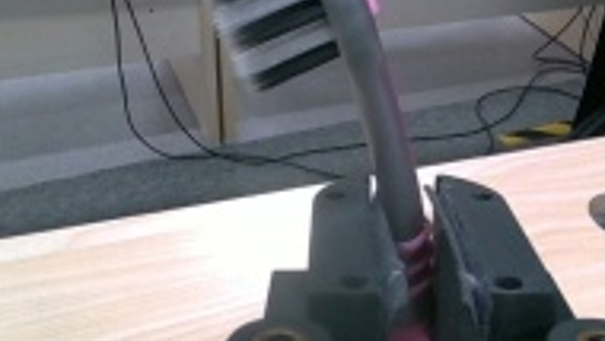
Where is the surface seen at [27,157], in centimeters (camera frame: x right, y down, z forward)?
(-59.7, -2.7, 153.6)

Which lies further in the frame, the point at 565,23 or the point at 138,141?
the point at 565,23

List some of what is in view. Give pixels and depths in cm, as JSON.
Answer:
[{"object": "toothbrush", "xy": [364, 81], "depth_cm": 9.2}]

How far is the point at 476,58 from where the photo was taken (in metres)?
1.93

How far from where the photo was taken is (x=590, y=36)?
1.96 meters

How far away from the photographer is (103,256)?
39.3 cm

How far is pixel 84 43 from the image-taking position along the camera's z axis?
1389 mm

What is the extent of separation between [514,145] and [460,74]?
0.30 m

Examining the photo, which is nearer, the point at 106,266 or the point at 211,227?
the point at 106,266

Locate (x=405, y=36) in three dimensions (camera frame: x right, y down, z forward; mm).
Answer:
(272, -348, 1806)

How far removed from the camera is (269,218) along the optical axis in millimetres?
423

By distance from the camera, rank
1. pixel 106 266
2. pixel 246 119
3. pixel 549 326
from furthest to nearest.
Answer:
1. pixel 246 119
2. pixel 106 266
3. pixel 549 326

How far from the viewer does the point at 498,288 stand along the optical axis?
7.9cm

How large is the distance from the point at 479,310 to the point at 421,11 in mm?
1632

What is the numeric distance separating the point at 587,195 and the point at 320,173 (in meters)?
1.16

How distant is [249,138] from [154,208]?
0.32 meters

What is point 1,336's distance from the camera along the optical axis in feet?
1.13

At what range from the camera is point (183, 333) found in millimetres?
348
